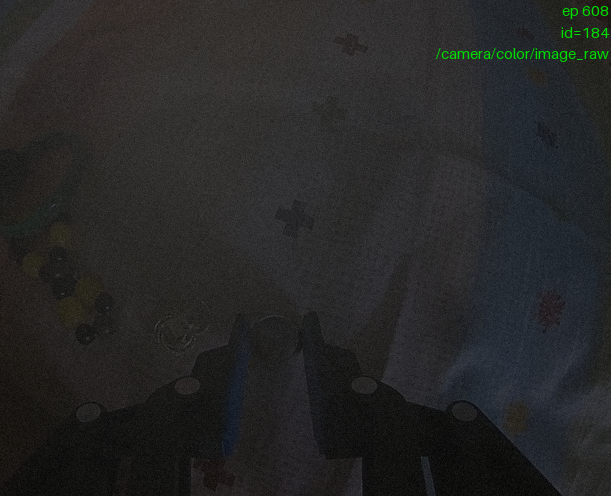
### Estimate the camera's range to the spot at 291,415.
approx. 116 millimetres

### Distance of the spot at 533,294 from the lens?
approx. 136 millimetres

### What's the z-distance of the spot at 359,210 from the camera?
approx. 138 millimetres

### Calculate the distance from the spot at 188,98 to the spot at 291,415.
approx. 159 millimetres

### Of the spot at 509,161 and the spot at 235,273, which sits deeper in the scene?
the spot at 509,161

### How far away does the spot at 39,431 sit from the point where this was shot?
approx. 102 millimetres

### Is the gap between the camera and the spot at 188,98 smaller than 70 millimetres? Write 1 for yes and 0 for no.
0

